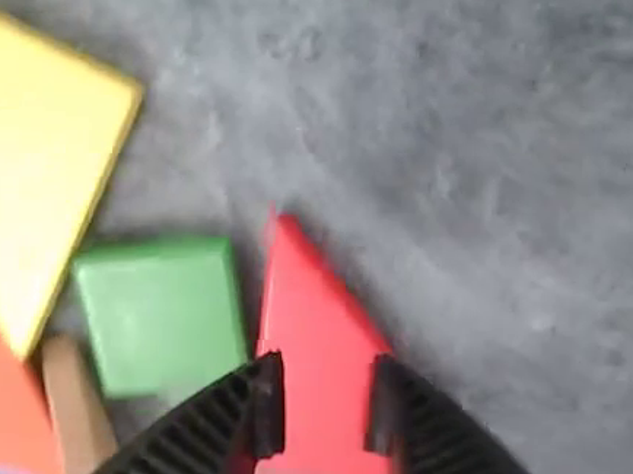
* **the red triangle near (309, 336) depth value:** 6 inches
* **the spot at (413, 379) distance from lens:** 5 inches
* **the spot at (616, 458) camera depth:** 7 inches
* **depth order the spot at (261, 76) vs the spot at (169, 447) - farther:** the spot at (261, 76)
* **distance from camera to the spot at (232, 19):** 5 inches
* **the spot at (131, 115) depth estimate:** 5 inches
